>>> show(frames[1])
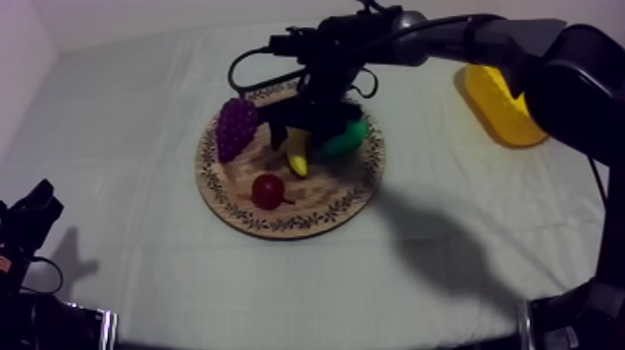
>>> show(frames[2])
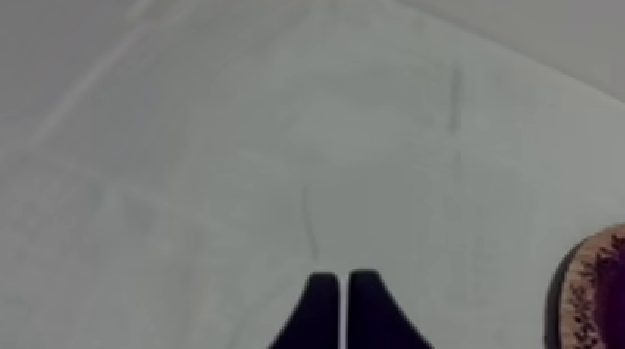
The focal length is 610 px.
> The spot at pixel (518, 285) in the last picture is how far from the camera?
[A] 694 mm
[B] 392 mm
[B]
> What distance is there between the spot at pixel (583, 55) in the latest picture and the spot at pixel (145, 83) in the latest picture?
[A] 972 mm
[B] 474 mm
[B]
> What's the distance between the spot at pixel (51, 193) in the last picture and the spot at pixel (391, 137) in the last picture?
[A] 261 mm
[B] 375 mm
[A]
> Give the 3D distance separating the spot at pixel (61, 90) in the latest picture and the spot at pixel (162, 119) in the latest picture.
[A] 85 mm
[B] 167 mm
[A]
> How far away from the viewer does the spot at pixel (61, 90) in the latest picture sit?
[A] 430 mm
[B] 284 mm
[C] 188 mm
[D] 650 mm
[A]
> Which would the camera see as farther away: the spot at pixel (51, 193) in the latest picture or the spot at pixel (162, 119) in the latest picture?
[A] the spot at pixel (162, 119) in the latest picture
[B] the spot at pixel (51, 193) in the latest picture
[A]
